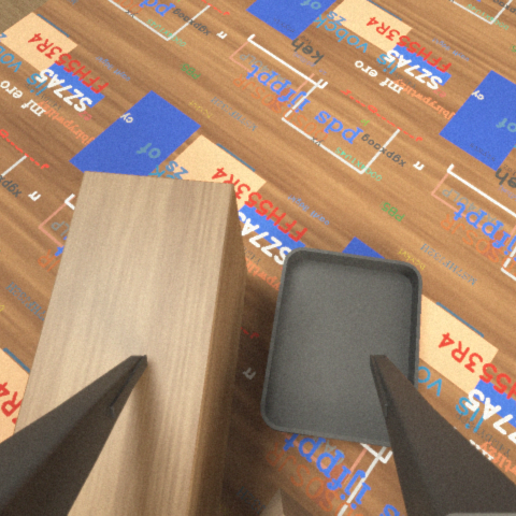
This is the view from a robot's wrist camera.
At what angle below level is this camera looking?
69°
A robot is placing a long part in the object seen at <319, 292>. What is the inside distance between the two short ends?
10.3 cm
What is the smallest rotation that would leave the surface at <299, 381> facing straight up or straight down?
0°
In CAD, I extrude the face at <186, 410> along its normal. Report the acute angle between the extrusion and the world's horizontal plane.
90°
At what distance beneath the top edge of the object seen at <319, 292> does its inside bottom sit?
1.5 cm
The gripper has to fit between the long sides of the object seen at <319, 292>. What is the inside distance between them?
8.1 cm
